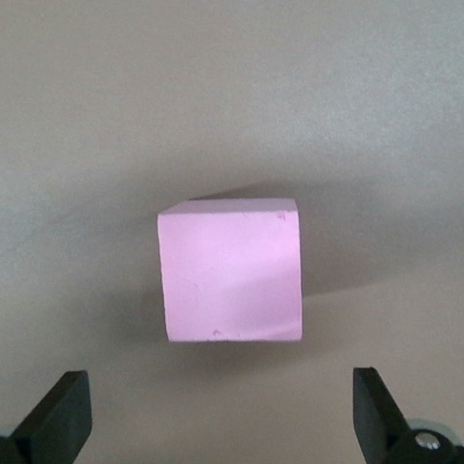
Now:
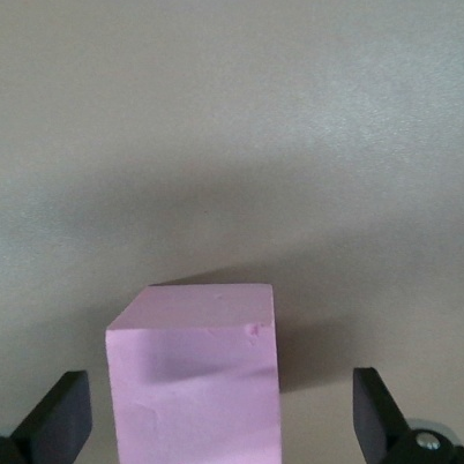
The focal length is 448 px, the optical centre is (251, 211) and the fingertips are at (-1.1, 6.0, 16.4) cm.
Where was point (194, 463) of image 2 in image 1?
[229, 329]
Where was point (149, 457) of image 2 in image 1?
[191, 324]
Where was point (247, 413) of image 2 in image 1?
[274, 288]
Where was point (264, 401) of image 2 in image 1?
[289, 276]
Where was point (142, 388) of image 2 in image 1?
[187, 264]
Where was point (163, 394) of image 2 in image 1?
[204, 270]
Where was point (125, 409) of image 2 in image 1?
[172, 282]
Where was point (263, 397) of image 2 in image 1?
[288, 274]
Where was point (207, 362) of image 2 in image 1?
[242, 244]
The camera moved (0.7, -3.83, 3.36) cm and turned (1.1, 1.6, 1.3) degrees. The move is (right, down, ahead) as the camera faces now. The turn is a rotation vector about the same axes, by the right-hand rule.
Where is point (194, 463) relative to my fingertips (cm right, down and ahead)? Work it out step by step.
Match in image 1: (229, 329)
Lens distortion: small
Corrected for the turn = (229, 329) rotated by (-1.1, -1.6, -1.3) degrees = (219, 339)
Parallax in y = 339 − 463 = -124 px
Pixels from centre = 339 − 211 = 128 px
Depth = (focal length × move down − pixels from centre × move ahead) / parallax = (448 × (-3.83) − 128 × 3.36) / (-124) = (-1715.84 − 430.08) / (-124) = -2145.92 / (-124) = 17.3 cm
Right of the camera = (x − centre x) × depth / focal length = (194 − 251) × 17.3 / 448 = -2.2 cm
Down from the camera = (y − centre y) × depth / focal length = (463 − 211) × 17.3 / 448 = 9.7 cm
Offset = (right, down, depth) − fingertips = (-2.2, 9.7, 17.3) − (-1.1, 6.0, 16.4) = (-1.1, 3.7, 0.9) cm
Would the fingertips close on that exact spot? no
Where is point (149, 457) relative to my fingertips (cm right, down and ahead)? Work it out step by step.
Match in image 1: (191, 324)
Lens distortion: small
Corrected for the turn = (191, 324) rotated by (-1.1, -1.6, -1.3) degrees = (181, 335)
Parallax in y = 335 − 457 = -122 px
Pixels from centre = 335 − 211 = 124 px
Depth = (focal length × move down − pixels from centre × move ahead) / parallax = (448 × (-3.83) − 124 × 3.36) / (-122) = (-1715.84 − 416.64) / (-122) = -2132.48 / (-122) = 17.5 cm
Right of the camera = (x − centre x) × depth / focal length = (149 − 251) × 17.5 / 448 = -4.0 cm
Down from the camera = (y − centre y) × depth / focal length = (457 − 211) × 17.5 / 448 = 9.6 cm
Offset = (right, down, depth) − fingertips = (-4.0, 9.6, 17.5) − (-1.1, 6.0, 16.4) = (-2.9, 3.6, 1.1) cm
Would the fingertips close on that exact spot? no
